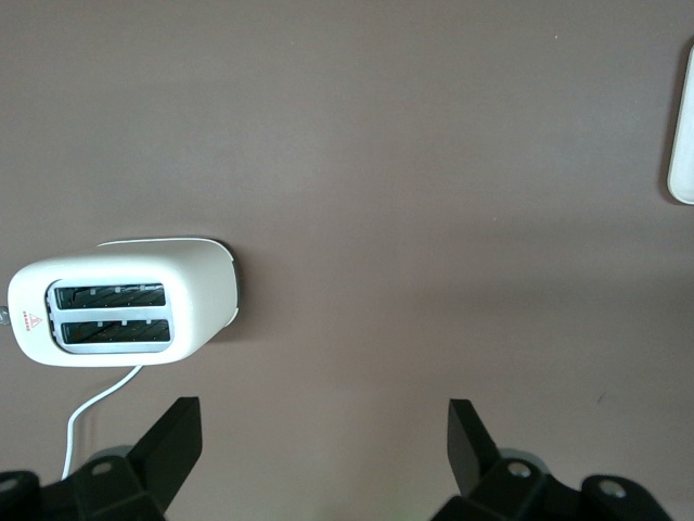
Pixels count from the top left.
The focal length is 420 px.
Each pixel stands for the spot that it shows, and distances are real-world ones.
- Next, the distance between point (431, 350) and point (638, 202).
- 34.7 centimeters.
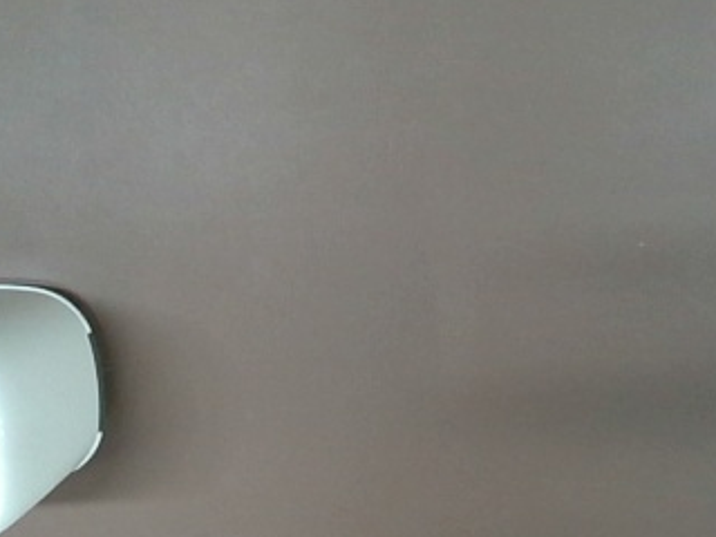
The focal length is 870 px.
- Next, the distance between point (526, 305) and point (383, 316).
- 9.6 centimeters.
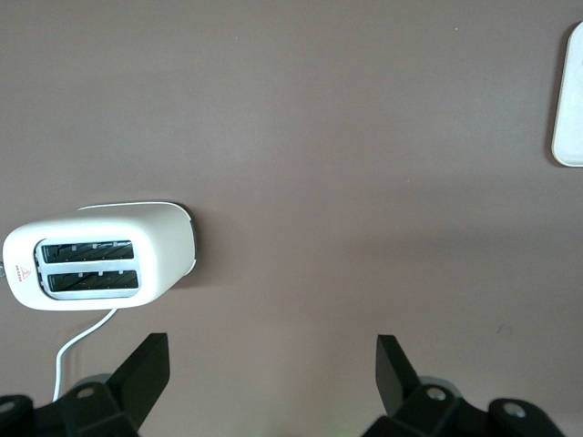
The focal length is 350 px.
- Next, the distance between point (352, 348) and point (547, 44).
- 58.4 centimeters.
